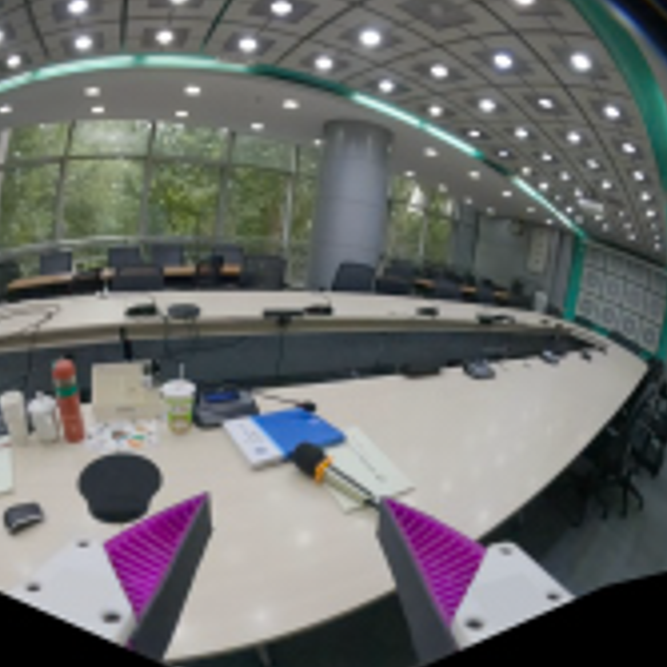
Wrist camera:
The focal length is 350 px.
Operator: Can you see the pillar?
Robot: yes
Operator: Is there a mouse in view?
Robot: yes
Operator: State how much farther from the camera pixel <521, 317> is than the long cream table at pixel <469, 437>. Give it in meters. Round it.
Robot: 3.4
